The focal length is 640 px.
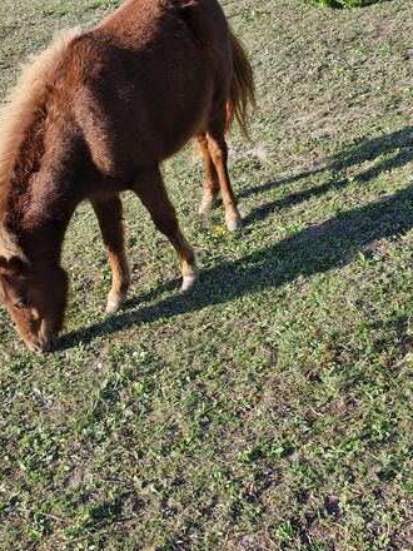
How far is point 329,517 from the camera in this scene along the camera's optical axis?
256cm

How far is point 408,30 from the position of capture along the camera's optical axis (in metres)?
7.36

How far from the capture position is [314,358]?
3.39 meters

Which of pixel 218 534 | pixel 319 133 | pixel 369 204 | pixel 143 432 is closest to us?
pixel 218 534

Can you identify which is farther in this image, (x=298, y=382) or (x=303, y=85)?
(x=303, y=85)

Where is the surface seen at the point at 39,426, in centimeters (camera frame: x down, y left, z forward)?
(80, 89, 335)

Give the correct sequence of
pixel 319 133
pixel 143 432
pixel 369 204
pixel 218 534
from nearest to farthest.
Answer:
1. pixel 218 534
2. pixel 143 432
3. pixel 369 204
4. pixel 319 133

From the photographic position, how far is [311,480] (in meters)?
2.73

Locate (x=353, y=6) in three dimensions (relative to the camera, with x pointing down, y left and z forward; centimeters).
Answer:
(-343, -188, 851)

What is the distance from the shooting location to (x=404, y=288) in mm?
3738

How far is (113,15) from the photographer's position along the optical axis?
438 cm

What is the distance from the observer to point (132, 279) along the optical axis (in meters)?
4.48

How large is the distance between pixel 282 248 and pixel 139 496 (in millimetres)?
2127

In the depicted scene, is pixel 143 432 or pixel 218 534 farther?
pixel 143 432

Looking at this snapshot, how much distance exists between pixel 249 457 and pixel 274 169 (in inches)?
123

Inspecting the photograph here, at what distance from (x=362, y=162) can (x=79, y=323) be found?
262 cm

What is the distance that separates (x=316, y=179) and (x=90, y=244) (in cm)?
184

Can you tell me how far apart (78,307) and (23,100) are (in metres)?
1.37

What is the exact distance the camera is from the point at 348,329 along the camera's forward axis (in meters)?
3.54

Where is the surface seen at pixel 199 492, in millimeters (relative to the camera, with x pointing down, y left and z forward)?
(955, 30, 2788)

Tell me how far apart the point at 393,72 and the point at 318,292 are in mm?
3557

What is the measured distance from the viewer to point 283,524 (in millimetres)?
2567
